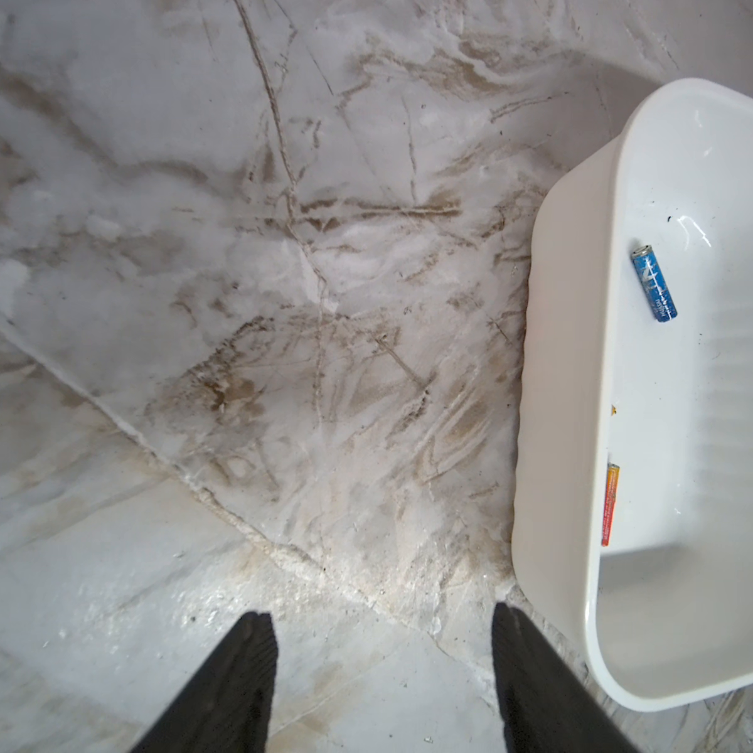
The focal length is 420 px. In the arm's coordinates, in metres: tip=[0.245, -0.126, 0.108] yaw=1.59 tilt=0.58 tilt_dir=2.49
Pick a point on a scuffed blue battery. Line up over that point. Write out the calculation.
Scuffed blue battery: at (649, 273)
Going straight down, the gripper lands at: (301, 509)
Offset right in the image ≈ 0.196 m
Offset up in the image ≈ 0.110 m
Image right, in the arm's axes = (cos(yaw), sin(yaw)) = (cos(1.59), sin(1.59)) = (-0.019, 1.000)
Image up, in the arm's axes = (-sin(yaw), cos(yaw)) = (-1.000, -0.019)
Move = offset right × image right + offset up × image up = 0.196 × (-0.019, 1.000) + 0.110 × (-1.000, -0.019) = (-0.114, 0.194) m
Goal = tip + move = (0.245, -0.126) + (-0.114, 0.194) = (0.131, 0.068) m
Distance to move = √((-0.114)² + 0.194²) = 0.225 m
Lined up already (within 0.02 m)? 0.225 ≥ 0.02, so no
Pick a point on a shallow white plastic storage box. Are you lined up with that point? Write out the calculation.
Shallow white plastic storage box: at (703, 401)
Going straight down, the gripper lands at: (301, 509)
Offset right in the image ≈ 0.248 m
Offset up in the image ≈ 0.040 m
Image right, in the arm's axes = (cos(yaw), sin(yaw)) = (cos(1.59), sin(1.59)) = (-0.019, 1.000)
Image up, in the arm's axes = (-sin(yaw), cos(yaw)) = (-1.000, -0.019)
Move = offset right × image right + offset up × image up = 0.248 × (-0.019, 1.000) + 0.040 × (-1.000, -0.019) = (-0.045, 0.247) m
Goal = tip + move = (0.245, -0.126) + (-0.045, 0.247) = (0.200, 0.121) m
Distance to move = √((-0.045)² + 0.247²) = 0.251 m
Lined up (within 0.02 m)? 0.251 ≥ 0.02, so no
